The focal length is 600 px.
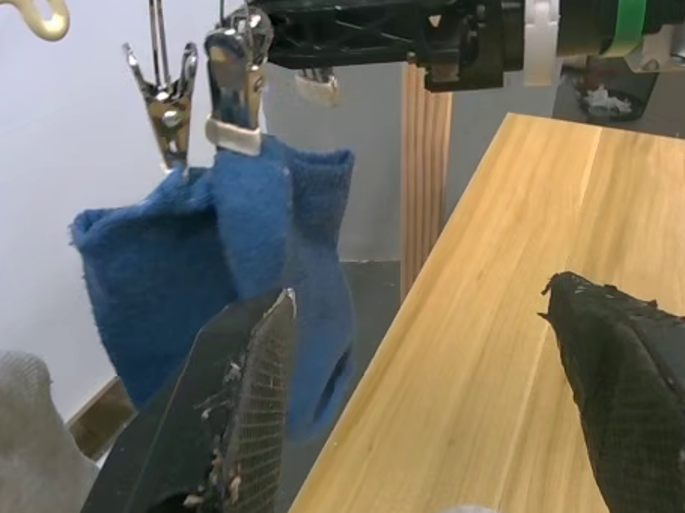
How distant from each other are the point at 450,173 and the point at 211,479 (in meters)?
0.539

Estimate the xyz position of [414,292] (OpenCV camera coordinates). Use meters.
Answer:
(0.052, 0.026, 0.425)

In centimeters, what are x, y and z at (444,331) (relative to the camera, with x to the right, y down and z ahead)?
(6.9, 5.0, 39.5)

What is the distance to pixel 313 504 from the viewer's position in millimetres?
309

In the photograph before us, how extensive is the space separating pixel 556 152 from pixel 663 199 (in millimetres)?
110

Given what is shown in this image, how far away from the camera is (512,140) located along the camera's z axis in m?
0.575

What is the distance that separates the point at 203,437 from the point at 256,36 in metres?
0.135

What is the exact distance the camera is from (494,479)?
0.312 meters

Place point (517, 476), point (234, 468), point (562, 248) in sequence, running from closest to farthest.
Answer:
point (234, 468)
point (517, 476)
point (562, 248)

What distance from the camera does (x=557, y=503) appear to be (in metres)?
0.299

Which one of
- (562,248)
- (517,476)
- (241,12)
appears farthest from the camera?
(562,248)

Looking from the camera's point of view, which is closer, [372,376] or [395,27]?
[395,27]

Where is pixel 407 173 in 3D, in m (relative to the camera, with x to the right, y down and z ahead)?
(0.065, -0.083, 0.591)

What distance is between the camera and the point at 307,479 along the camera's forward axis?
0.316m

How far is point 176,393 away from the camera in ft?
0.231

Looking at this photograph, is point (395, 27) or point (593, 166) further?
point (593, 166)

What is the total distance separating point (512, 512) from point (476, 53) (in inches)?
9.02

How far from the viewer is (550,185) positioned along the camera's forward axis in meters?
0.507

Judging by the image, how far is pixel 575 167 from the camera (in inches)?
20.58

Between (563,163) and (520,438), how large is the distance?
295 millimetres

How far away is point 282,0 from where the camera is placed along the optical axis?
0.593 ft

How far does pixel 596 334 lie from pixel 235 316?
0.051 metres

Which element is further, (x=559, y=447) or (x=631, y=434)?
(x=559, y=447)
